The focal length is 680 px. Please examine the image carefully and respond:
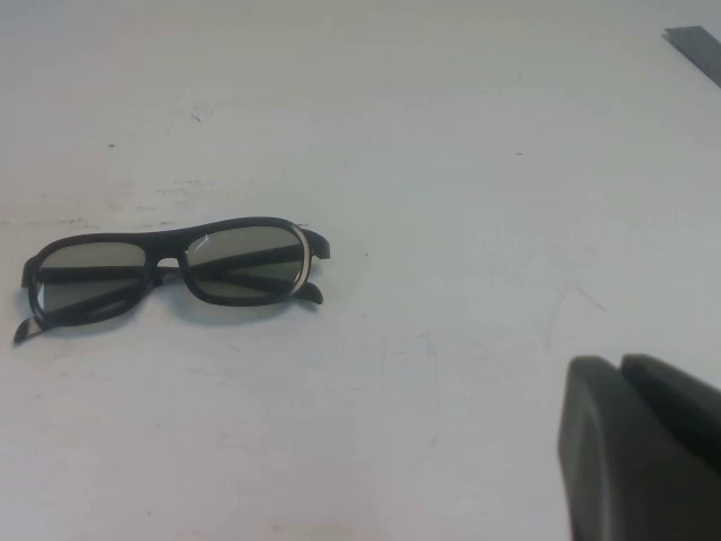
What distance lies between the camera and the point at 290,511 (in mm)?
257

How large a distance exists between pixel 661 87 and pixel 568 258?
198 millimetres

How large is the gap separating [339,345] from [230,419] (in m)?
0.061

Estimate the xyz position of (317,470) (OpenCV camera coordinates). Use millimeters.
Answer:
(-16, 73, 269)

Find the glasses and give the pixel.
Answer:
(169,271)

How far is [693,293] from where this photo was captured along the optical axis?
330 millimetres

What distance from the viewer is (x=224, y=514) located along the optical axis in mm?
258

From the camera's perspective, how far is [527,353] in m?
0.309

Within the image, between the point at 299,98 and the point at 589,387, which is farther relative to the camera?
the point at 299,98

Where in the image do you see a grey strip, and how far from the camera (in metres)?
(699, 45), 0.523 metres

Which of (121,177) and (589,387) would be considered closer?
(589,387)

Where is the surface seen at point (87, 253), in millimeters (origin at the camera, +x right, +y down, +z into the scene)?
(-137, -16, 348)

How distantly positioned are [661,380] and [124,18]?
0.636m

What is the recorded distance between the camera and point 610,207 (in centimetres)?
38.0

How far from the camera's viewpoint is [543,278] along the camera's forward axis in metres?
0.342

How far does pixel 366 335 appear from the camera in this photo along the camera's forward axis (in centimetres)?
32.1

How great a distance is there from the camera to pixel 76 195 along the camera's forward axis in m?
0.418

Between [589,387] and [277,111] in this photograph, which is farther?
[277,111]

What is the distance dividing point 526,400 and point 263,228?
0.155 m
